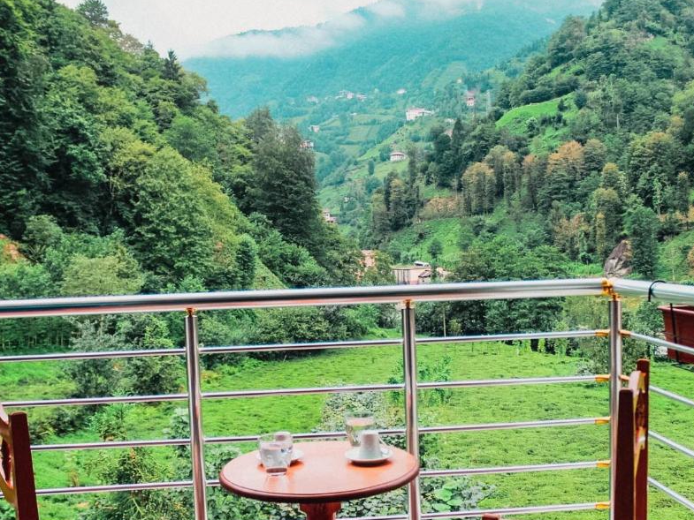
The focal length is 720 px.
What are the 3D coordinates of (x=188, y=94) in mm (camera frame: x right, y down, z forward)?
(-7177, -7480, 32940)

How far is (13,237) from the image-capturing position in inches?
905

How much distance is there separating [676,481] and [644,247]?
10527 millimetres

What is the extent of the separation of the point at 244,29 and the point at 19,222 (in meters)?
19.0

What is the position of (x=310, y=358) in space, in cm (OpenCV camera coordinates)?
(-119, 324, 2342)

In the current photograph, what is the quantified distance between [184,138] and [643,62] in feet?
61.7

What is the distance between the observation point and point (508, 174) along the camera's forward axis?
27609mm

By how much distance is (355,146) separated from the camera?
3211 centimetres

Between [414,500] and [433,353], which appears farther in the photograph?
[433,353]

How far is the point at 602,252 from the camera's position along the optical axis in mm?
25204

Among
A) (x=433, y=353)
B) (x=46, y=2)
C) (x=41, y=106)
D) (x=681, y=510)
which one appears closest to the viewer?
(x=681, y=510)

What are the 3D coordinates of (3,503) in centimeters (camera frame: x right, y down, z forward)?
(-544, 386, 1121)

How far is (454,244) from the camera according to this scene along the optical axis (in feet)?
90.1

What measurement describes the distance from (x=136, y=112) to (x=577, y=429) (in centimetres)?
2059

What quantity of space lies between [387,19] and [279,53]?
22.0 ft

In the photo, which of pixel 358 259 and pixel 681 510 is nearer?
pixel 681 510

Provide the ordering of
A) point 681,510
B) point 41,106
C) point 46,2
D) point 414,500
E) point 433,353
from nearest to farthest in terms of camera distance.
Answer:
point 414,500 → point 681,510 → point 433,353 → point 41,106 → point 46,2

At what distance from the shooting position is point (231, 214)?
2892 centimetres

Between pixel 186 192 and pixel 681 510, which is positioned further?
pixel 186 192

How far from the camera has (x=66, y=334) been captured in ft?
63.1

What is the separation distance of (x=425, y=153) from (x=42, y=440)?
1995 centimetres

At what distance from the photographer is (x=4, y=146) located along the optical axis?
75.8ft

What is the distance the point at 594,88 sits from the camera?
2928 centimetres
